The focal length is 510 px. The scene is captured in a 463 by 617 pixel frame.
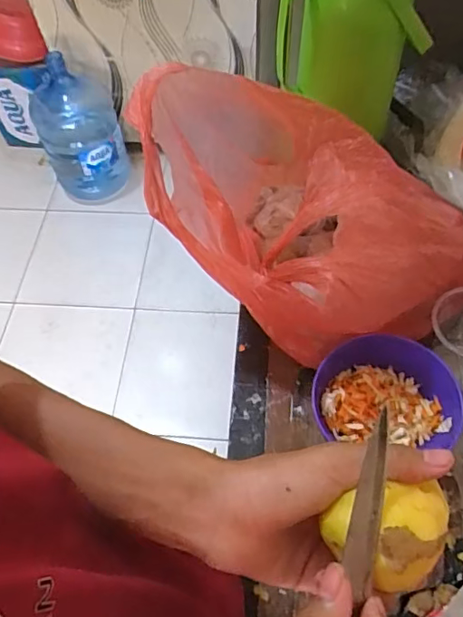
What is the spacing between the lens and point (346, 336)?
58.0cm

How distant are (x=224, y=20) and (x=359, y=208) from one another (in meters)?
1.296

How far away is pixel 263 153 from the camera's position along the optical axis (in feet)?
2.009

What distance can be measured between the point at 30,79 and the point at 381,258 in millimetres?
1598

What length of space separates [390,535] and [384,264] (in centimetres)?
33.0

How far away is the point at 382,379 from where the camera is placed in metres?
0.589

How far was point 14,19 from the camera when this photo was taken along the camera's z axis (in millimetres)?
1579

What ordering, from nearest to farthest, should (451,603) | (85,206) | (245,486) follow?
(245,486), (451,603), (85,206)

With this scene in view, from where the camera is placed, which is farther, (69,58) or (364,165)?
(69,58)

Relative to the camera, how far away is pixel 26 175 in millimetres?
1907

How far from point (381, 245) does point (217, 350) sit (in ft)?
3.686

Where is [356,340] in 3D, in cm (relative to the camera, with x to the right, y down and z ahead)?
(13.9, 3.6, 57.2)

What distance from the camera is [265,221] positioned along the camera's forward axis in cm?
73.6

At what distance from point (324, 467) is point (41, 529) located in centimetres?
14.4

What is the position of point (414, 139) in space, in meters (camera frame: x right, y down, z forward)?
(0.271, -0.250, 0.763)

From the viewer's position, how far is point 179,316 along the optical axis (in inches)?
63.23

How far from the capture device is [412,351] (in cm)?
58.8

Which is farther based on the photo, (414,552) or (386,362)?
(386,362)

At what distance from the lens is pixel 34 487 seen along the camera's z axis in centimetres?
25.6

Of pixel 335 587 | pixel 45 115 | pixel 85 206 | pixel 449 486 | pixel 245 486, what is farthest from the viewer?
pixel 85 206

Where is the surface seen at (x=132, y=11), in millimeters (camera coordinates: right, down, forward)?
(-294, -883, 1531)

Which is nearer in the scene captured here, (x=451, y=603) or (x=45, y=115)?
(x=451, y=603)

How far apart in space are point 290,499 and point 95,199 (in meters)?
1.720
